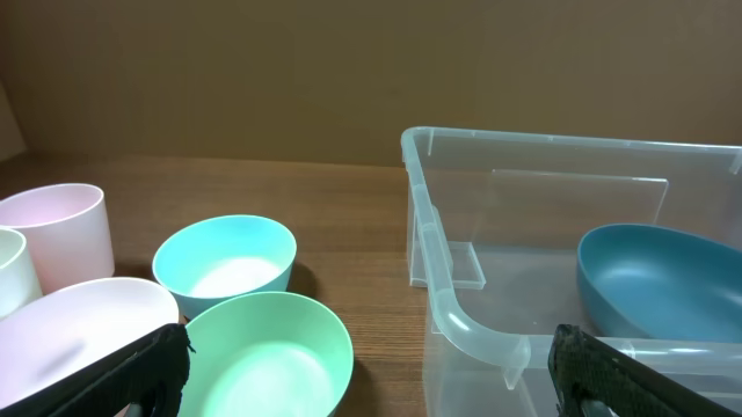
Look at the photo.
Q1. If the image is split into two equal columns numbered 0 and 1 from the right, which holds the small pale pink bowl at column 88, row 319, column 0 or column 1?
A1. column 1

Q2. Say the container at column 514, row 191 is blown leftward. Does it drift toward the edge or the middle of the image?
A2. the middle

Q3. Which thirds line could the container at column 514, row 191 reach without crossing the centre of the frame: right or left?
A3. right

